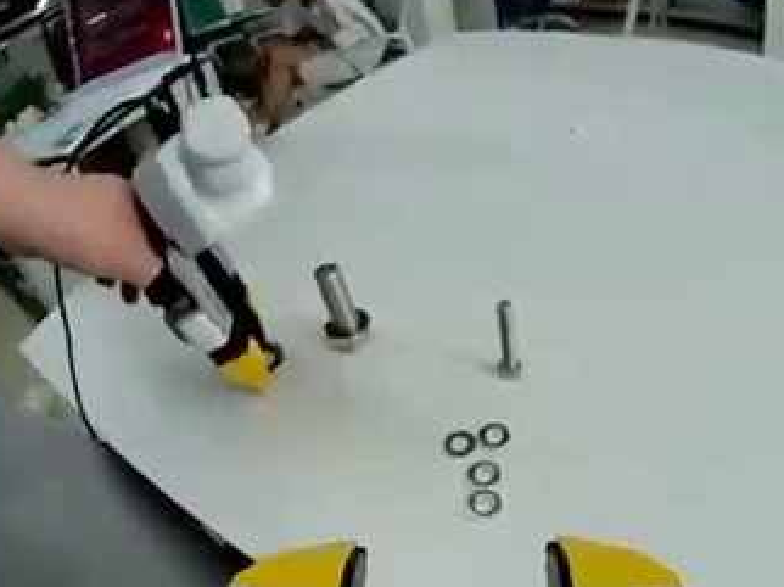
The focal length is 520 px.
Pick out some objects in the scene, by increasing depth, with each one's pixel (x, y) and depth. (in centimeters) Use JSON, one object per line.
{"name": "silver metal bolt", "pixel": [507, 356], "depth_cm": 33.4}
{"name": "silver metal bolt", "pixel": [346, 325], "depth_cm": 37.7}

